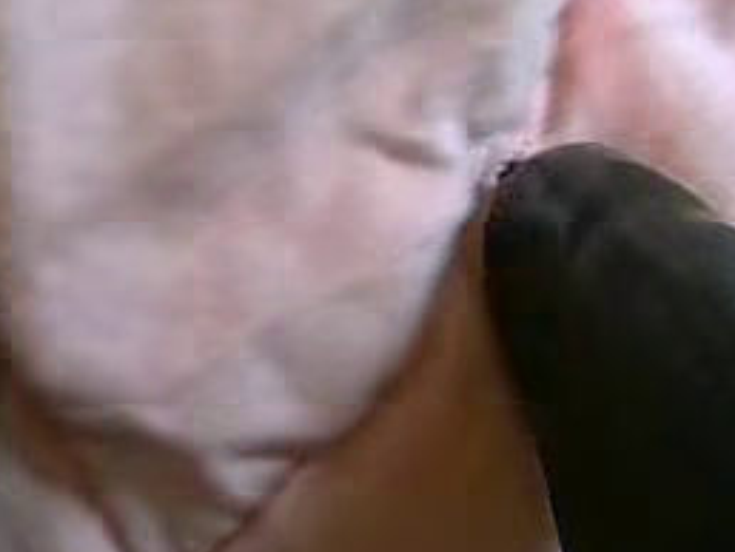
- Estimate the camera's range to the spot at pixel (x=55, y=524).
- It's roughly 9.7 cm from the lens.
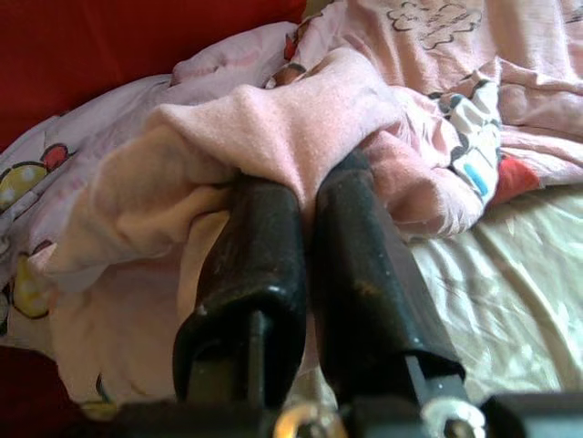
- Estimate the camera's range to the spot at pixel (x=30, y=283).
- It's roughly 37.8 cm from the lens.
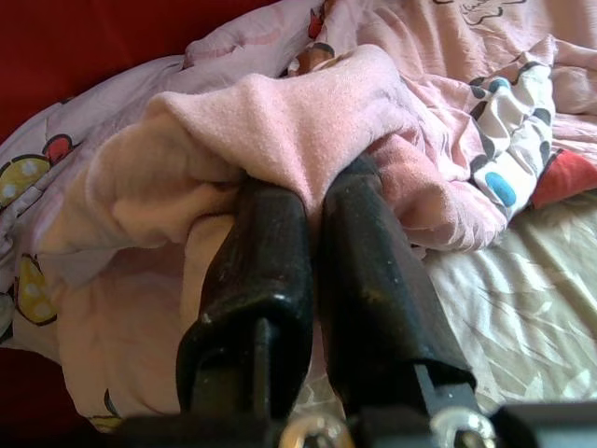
- Estimate the camera's range to the spot at pixel (x=544, y=217).
- It's roughly 35.5 cm from the lens.
